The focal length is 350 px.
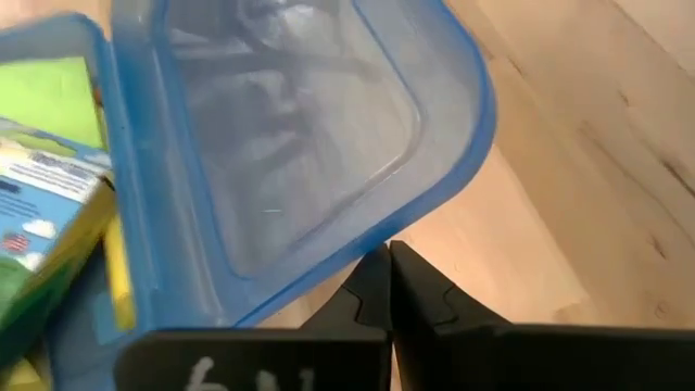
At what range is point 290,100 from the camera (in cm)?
21.4

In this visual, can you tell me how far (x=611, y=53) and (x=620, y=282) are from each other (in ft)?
0.509

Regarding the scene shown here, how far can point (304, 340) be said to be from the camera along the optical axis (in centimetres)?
3.4

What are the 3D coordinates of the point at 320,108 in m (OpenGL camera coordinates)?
(-0.019, 0.053, -0.210)

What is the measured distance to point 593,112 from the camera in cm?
21.1

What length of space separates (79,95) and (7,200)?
67 mm

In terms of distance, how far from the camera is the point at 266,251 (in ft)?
0.580

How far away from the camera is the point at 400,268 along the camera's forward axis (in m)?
0.084

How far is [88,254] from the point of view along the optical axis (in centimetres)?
16.8

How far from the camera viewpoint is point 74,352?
0.160 m

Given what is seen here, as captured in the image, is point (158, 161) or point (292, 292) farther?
point (158, 161)

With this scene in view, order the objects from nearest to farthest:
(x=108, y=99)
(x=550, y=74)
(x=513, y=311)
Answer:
(x=513, y=311), (x=108, y=99), (x=550, y=74)

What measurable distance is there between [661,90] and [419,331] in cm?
25.0

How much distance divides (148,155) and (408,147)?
0.142 meters

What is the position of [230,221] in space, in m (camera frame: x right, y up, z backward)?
(-0.065, -0.013, -0.187)

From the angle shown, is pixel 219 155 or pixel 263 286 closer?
pixel 263 286

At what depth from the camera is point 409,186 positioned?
7.10 inches
